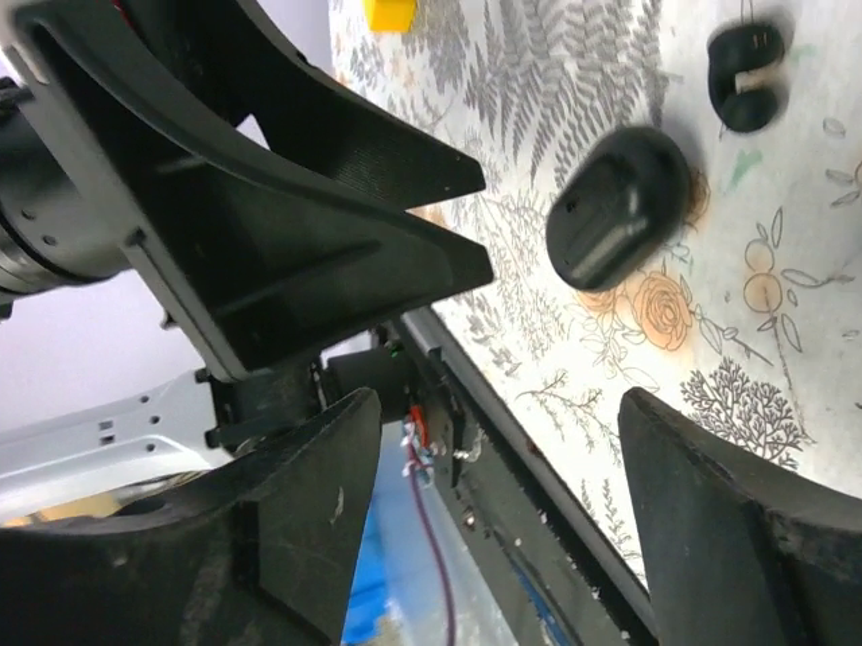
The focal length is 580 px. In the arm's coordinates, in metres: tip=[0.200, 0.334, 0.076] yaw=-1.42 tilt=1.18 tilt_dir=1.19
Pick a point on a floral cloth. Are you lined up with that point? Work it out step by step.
Floral cloth: at (839, 319)
Where the gripper would land if lowered vertically: (716, 350)
Gap right in the picture ≈ 0.036 m
Gap up in the picture ≈ 0.022 m
Picture right, in the arm's axes = (cos(yaw), sin(yaw)) = (cos(-1.42), sin(-1.42)) = (0.150, -0.989)
Picture up, in the arm's axes = (-sin(yaw), cos(yaw)) = (0.989, 0.150)
Move = gap right * picture right + gap up * picture up = 0.036 * (0.150, -0.989) + 0.022 * (0.989, 0.150) = (0.027, -0.032) m
New position = tip + move = (0.200, 0.334) + (0.027, -0.032) = (0.227, 0.302) m
Distance to move = sqrt(0.027^2 + (-0.032)^2) = 0.042 m
Lined up (within 0.02 m)? 0.042 >= 0.02, so no
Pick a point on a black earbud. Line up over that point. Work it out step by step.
Black earbud: at (745, 47)
Where the gripper would land if lowered vertically: (716, 350)
Gap right in the picture ≈ 0.007 m
Gap up in the picture ≈ 0.083 m
Picture right, in the arm's axes = (cos(yaw), sin(yaw)) = (cos(-1.42), sin(-1.42)) = (0.150, -0.989)
Picture up, in the arm's axes = (-sin(yaw), cos(yaw)) = (0.989, 0.150)
Move = gap right * picture right + gap up * picture up = 0.007 * (0.150, -0.989) + 0.083 * (0.989, 0.150) = (0.083, 0.006) m
New position = tip + move = (0.200, 0.334) + (0.083, 0.006) = (0.283, 0.340) m
Distance to move = sqrt(0.083^2 + 0.006^2) = 0.083 m
Lined up to begin with (within 0.02 m)? 0.083 >= 0.02, so no
